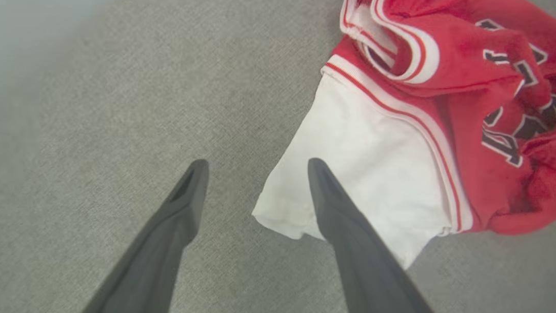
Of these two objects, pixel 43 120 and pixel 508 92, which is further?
pixel 43 120

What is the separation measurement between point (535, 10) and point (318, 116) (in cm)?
18.1

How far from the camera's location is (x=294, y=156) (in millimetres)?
191

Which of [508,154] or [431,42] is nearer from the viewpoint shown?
[431,42]

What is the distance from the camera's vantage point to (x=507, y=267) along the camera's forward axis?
194 millimetres

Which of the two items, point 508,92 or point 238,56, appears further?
point 238,56

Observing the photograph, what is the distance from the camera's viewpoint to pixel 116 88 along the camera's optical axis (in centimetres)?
20.7

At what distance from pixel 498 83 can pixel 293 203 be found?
150mm

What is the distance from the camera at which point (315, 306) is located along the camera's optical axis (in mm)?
178

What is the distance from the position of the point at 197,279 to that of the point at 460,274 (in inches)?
7.62

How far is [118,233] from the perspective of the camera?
0.183 m

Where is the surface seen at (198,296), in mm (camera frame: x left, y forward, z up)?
(56, 176, -99)

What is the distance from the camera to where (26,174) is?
0.194m

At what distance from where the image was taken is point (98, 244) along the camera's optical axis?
0.181 meters

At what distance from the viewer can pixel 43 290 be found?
176 millimetres

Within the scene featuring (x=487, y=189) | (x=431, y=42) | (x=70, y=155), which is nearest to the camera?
(x=431, y=42)

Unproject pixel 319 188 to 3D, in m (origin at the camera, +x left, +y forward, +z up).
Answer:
(-0.015, 0.091, -0.011)

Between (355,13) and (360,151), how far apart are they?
0.102m

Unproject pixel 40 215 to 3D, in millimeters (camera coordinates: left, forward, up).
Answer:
(188, 187, -47)

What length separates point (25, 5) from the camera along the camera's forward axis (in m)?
0.279

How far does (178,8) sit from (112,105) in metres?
0.107

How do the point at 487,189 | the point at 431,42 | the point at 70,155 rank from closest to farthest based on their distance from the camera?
the point at 431,42
the point at 487,189
the point at 70,155

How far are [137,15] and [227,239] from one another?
0.221 meters
